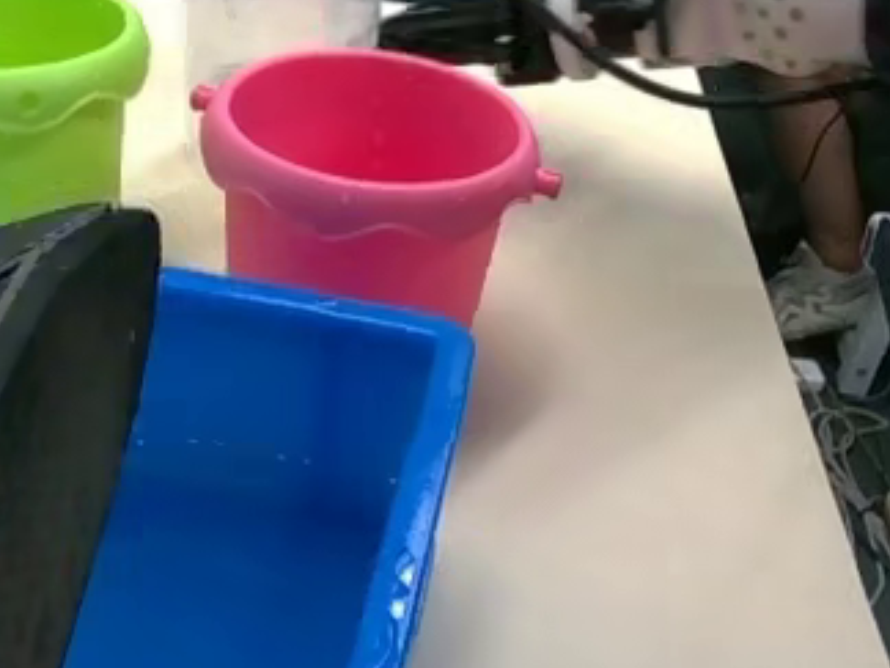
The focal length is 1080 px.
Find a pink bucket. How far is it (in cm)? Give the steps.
Position in the image: (344, 226)
Edges: (201, 140), (510, 205)
Size in the image = sqrt((510 - 201)^2 + (205 - 140)^2) = 316 px
Physical size ≈ 10.1 cm
Distance = focal length * physical size / size in the image = 1080 * 10.1 / 316 = 34.5 cm
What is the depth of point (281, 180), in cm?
33.4
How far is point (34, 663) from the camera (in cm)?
7.0
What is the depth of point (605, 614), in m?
0.33
